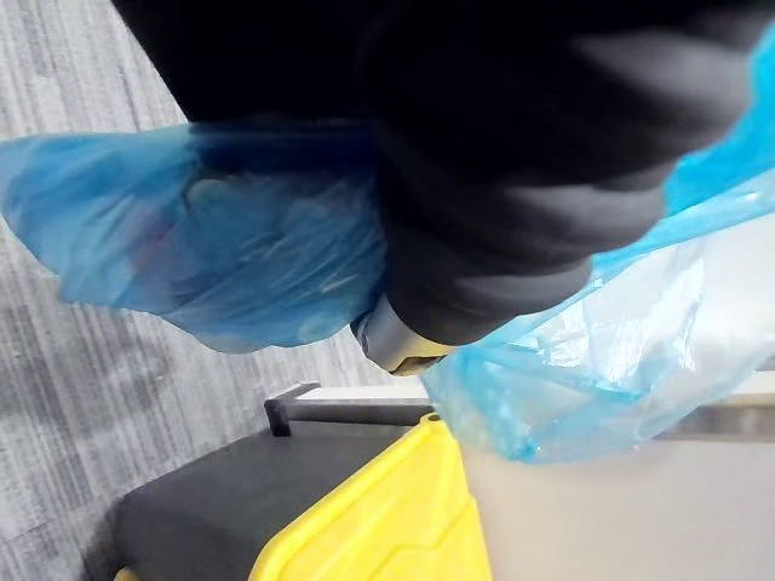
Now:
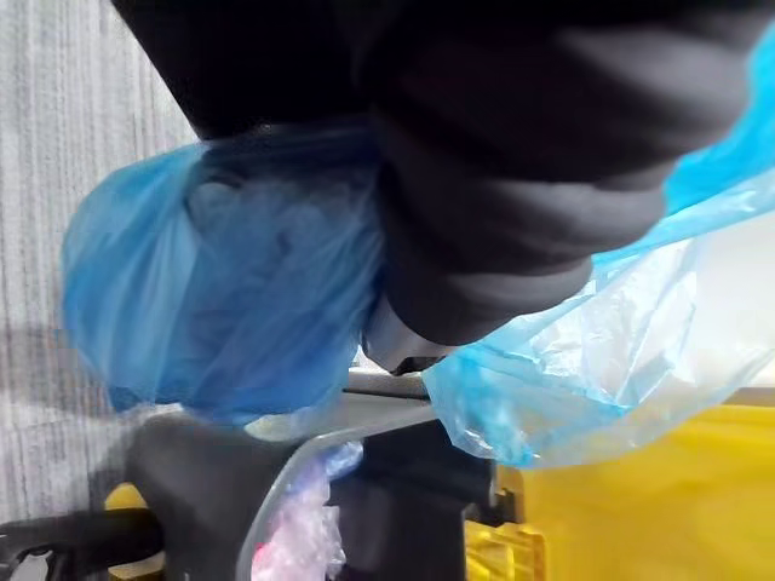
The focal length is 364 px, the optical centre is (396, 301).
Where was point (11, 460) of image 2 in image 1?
[10, 571]
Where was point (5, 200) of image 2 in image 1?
out of view
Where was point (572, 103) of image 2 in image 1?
on the gripper
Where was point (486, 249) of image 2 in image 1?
on the gripper
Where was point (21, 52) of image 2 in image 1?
out of view
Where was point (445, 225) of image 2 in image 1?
on the gripper
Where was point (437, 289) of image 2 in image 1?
on the gripper
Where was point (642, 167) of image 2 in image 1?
on the gripper
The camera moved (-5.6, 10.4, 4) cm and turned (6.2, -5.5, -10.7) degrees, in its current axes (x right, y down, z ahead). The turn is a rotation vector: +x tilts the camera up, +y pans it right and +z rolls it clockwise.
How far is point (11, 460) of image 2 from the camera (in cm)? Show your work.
In image 1: (10, 571)
Lens distortion: too large to triangulate
Estimated depth ≈ 38.4 cm
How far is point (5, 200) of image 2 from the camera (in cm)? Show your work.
In image 1: out of view, so can't triangulate
Estimated depth ≈ 39.8 cm
